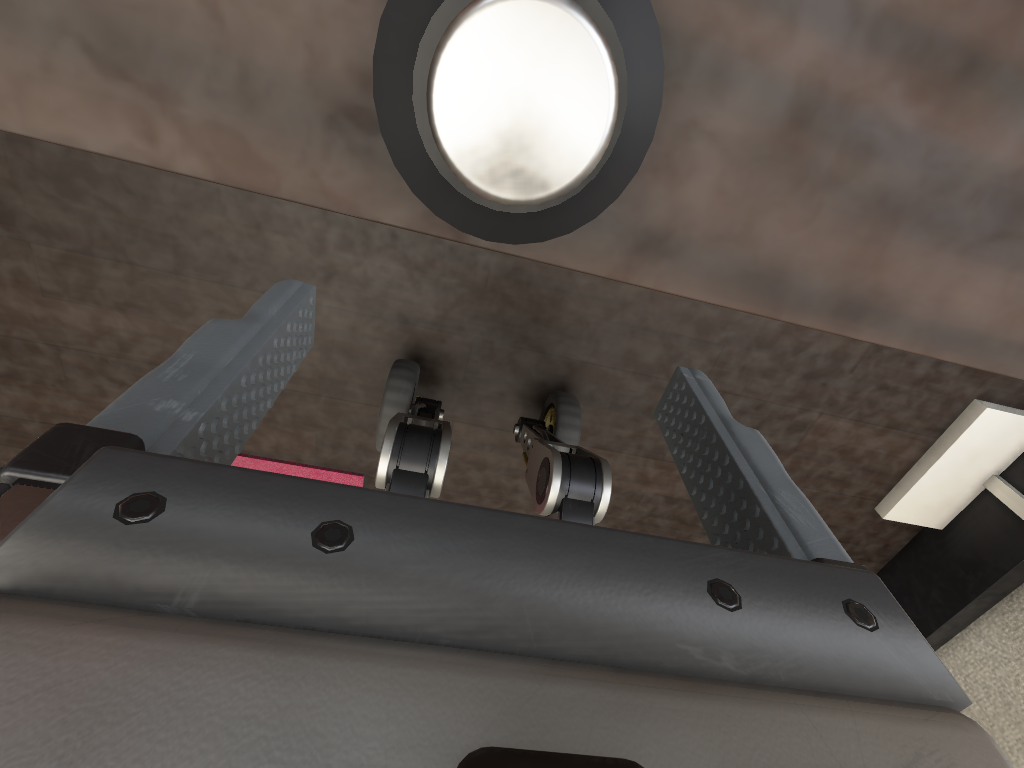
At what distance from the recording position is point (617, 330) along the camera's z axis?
110.2 cm

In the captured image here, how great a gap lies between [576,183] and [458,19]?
0.188 feet

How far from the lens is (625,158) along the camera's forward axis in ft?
0.634

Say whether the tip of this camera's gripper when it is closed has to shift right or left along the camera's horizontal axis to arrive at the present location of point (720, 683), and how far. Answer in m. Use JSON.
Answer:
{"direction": "right", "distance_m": 0.027}

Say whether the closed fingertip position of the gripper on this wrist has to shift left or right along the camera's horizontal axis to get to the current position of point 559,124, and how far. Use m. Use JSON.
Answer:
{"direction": "right", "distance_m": 0.019}

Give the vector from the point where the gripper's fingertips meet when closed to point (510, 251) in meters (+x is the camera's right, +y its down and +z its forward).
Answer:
(0.003, -0.059, 0.100)

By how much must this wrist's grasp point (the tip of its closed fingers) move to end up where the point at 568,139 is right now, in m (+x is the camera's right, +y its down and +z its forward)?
(0.022, -0.068, 0.002)

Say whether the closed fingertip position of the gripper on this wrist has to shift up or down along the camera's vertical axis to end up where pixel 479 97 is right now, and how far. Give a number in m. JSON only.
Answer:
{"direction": "up", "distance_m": 0.078}

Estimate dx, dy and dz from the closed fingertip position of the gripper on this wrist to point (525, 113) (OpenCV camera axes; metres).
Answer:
(0.008, -0.074, -0.002)

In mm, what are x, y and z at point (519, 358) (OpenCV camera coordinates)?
(17, -59, 1136)

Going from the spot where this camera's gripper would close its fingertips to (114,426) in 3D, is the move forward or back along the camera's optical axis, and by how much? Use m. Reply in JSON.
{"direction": "back", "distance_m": 0.074}

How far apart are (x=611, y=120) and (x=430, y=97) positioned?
0.056m

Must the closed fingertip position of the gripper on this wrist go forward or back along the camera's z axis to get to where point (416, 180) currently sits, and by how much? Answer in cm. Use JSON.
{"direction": "forward", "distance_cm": 4.6}

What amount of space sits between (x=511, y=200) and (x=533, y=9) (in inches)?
2.03

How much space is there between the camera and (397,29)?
0.170 m

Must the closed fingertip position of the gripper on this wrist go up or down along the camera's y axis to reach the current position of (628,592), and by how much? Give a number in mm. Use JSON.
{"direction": "down", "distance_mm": 35}

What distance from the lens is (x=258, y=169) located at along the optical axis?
0.753 feet

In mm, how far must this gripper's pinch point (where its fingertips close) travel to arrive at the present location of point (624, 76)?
108

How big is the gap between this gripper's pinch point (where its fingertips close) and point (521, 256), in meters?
0.117

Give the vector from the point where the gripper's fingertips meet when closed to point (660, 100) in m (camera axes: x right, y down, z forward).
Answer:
(0.061, -0.099, 0.034)
